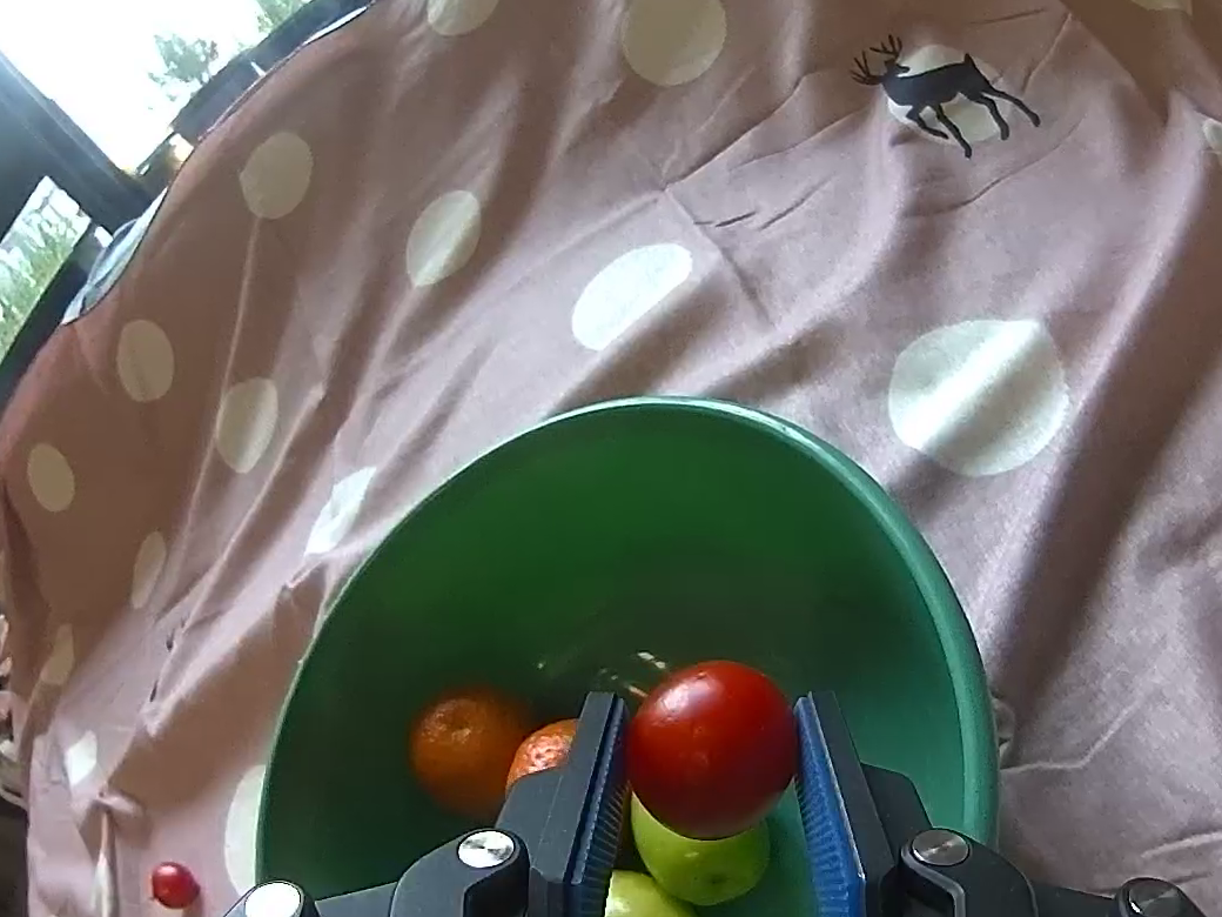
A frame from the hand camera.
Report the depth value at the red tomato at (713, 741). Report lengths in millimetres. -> About 106 millimetres.
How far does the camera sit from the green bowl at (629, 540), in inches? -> About 8.5 inches.
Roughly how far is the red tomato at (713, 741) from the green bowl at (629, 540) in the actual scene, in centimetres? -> About 11.8 centimetres.
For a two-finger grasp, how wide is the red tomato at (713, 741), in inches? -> About 1.1 inches.
